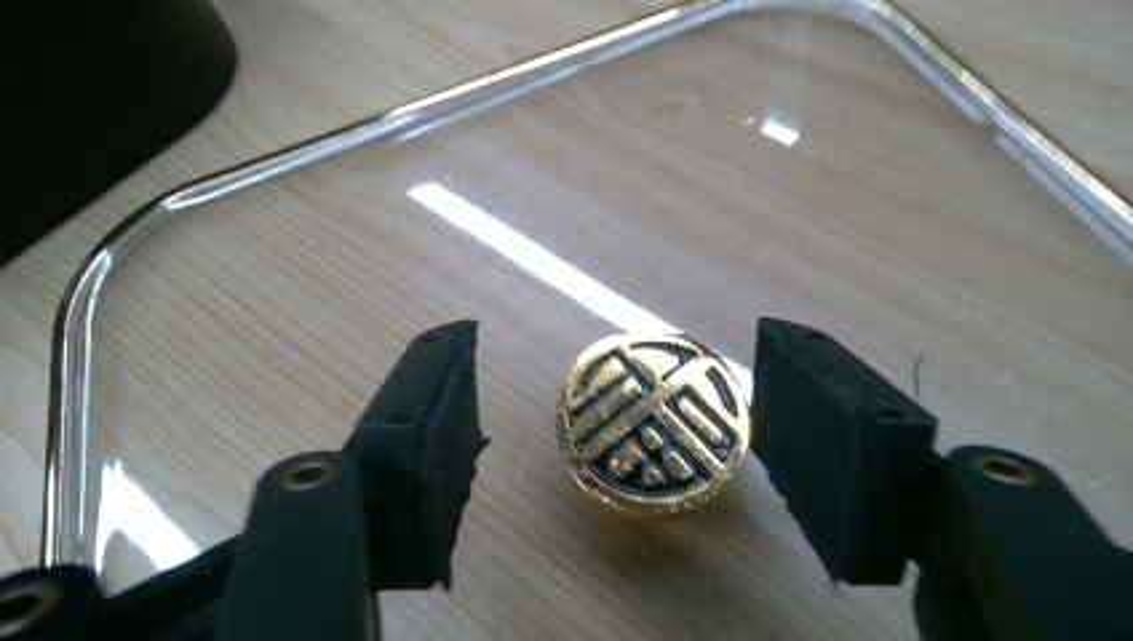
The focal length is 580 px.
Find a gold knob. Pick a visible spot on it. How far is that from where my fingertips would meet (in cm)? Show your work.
Where the fingertips would meet: at (611, 354), depth ≈ 11.2 cm
Gold knob: at (656, 423), depth ≈ 8.7 cm
Forward = object depth - fingertip depth = 8.7 - 11.2 = -2.5 cm
Right of the fingertips ≈ 0.5 cm
Down from the fingertips ≈ 0.9 cm
Distance = √(forward² + right² + down²) = √((-2.5)² + 0.5² + 0.9²) = 2.7 cm
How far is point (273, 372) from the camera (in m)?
0.143
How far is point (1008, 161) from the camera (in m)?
0.150
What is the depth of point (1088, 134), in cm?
15.2
